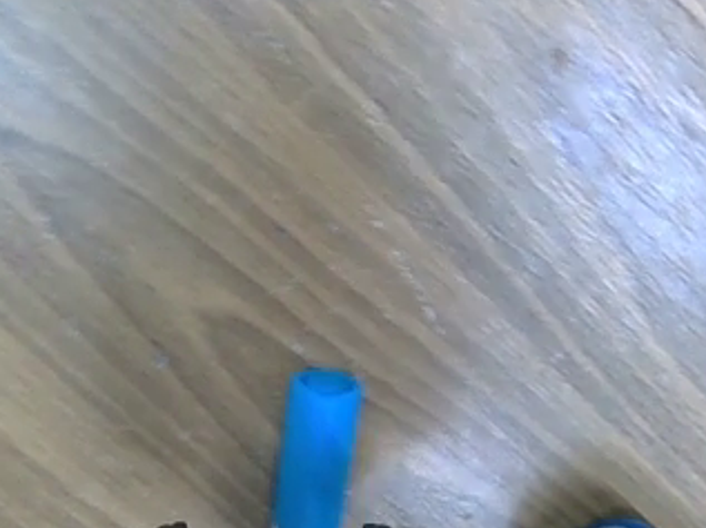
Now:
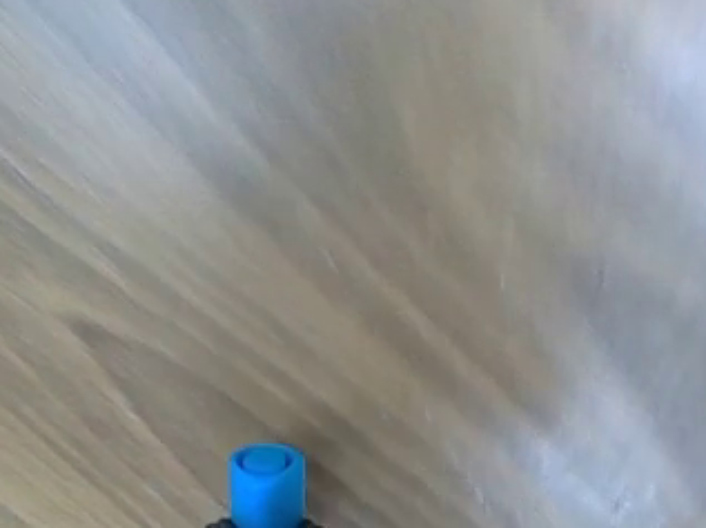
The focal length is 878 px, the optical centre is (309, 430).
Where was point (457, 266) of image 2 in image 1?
[411, 48]
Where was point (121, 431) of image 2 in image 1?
[38, 258]
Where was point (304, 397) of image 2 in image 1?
[245, 208]
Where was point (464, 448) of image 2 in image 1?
[415, 261]
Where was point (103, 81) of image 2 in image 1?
out of view
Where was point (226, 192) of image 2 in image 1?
out of view
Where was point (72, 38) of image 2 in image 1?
out of view
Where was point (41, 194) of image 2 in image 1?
out of view
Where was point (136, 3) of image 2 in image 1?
out of view
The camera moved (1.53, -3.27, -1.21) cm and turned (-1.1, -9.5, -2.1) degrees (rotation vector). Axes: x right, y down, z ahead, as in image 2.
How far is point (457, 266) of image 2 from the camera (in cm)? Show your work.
Same point in image 1: (411, 48)
Lens distortion: small
Without the rotation = (411, 48) rotated by (1.1, 9.5, 2.1) degrees = (580, 21)
Parallax in y = 21 − 266 = -245 px
Pixels from centre = 21 − 430 = -409 px
Depth = (focal length × move down − pixels from centre × move ahead) ÷ parallax = (878 × (-3.27) − (-409) × (-1.21)) ÷ (-245) = (-2871.06 − 494.89) ÷ (-245) = -3365.95 ÷ (-245) = 13.7 cm
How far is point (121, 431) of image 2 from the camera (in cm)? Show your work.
Same point in image 1: (38, 258)
Lens distortion: small
Without the rotation = (38, 258) rotated by (1.1, 9.5, 2.1) degrees = (197, 240)
Parallax in y = 240 − 431 = -191 px
Pixels from centre = 240 − 430 = -190 px
Depth = (focal length × move down − pixels from centre × move ahead) ÷ parallax = (878 × (-3.27) − (-190) × (-1.21)) ÷ (-191) = (-2871.06 − 229.9) ÷ (-191) = -3100.96 ÷ (-191) = 16.2 cm
